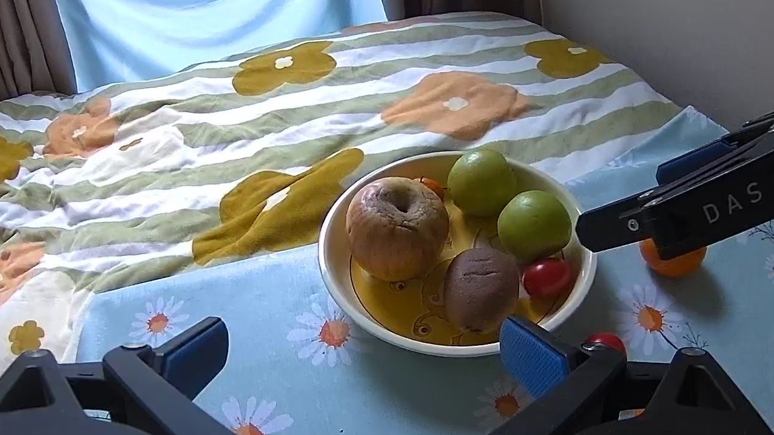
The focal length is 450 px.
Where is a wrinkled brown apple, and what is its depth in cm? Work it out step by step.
Position in the image: (395, 218)
Endpoints: (386, 178), (410, 279)
Span in the image = sqrt((410 - 386)**2 + (279 - 178)**2) = 104 px
Actual span ~ 7.1 cm
Distance = focal length * actual span / span in the image = 450 * 7.1 / 104 = 30.7 cm
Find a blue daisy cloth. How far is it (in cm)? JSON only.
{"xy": [304, 377], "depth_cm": 28.2}
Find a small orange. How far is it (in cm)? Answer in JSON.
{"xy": [665, 270], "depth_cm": 28.4}
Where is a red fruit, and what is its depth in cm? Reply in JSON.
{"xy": [551, 276], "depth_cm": 27.9}
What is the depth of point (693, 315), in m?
0.26
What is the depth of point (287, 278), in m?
0.35
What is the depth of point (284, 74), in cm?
104.6
